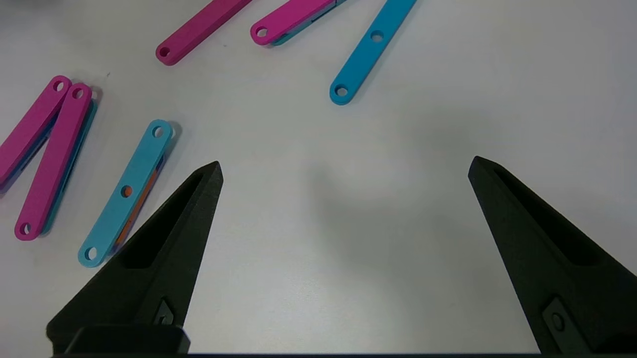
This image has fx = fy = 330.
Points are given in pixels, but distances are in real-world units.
Query: How much distance lies between the spot at pixel <476, 251> and the spot at pixel <83, 120>, point to point? A rough figure will do. Spell it out.
Result: three hundred sixteen millimetres
Query: Tell me the distance from the viewpoint to the spot at pixel <83, 120>. A rough figure will do. Spell it out.
Result: two hundred sixty-four millimetres
Query: Tell me which of the spot at pixel <254, 134> and the spot at pixel <469, 241> sits nearer to the lens.
Result: the spot at pixel <469, 241>
Query: Estimate the distance from the camera to the spot at pixel <615, 155>. A rough figure will do. Spell it out.
Result: two hundred twelve millimetres
Query: What distance separates the spot at pixel <375, 330> from the camera? A rough figure will do. Spell it out.
Result: two hundred nine millimetres
Query: What is the distance between the camera and the spot at pixel <241, 190>? A rough figure will do. Spell it out.
Result: two hundred thirty-nine millimetres
Query: Find the depth of the spot at pixel <476, 251>. A rough figure will do. Spell it out.
Result: two hundred eleven millimetres
